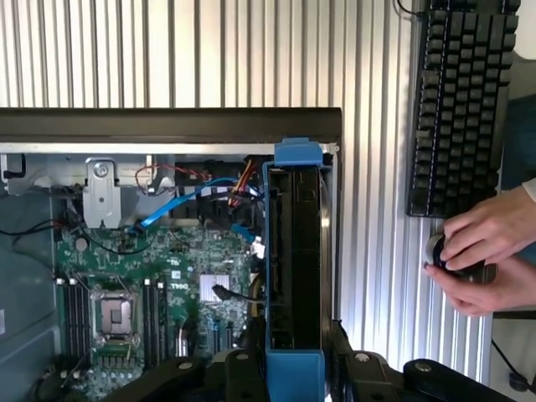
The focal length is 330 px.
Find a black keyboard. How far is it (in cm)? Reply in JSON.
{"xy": [470, 33], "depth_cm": 45.6}
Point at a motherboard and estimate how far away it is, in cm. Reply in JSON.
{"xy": [138, 305], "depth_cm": 50.9}
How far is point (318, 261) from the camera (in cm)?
12.2
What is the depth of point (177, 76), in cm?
50.5
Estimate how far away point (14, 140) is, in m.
0.346
